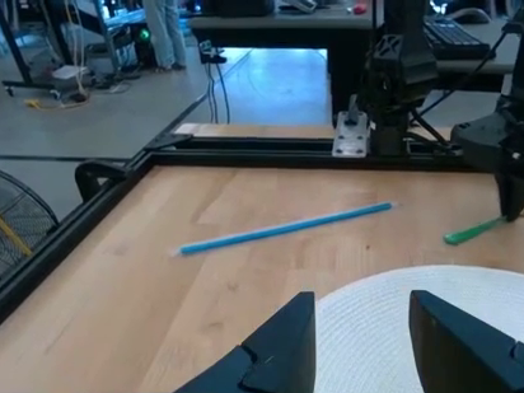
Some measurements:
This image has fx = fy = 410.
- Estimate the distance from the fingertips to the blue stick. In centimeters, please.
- It's 38 cm.
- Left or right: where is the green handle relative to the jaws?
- My answer: right.
